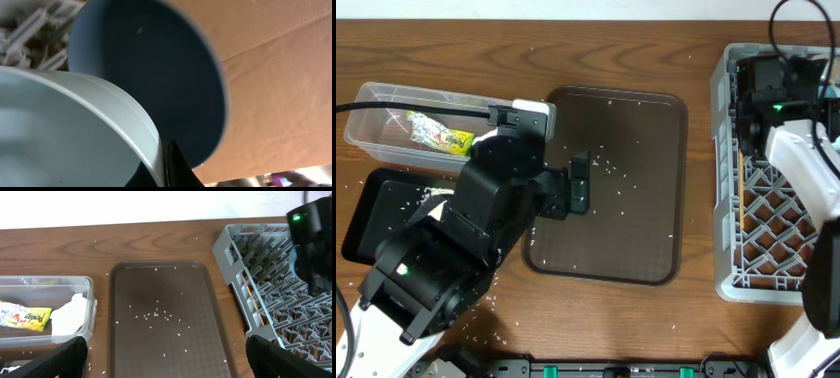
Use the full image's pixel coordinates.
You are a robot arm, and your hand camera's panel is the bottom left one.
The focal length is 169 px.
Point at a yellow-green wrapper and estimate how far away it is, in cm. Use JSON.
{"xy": [26, 317], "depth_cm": 39.0}
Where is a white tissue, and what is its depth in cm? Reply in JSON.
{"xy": [68, 313], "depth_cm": 39.2}
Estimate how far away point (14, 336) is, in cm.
37.4
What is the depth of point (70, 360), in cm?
7.9
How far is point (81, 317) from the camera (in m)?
0.395
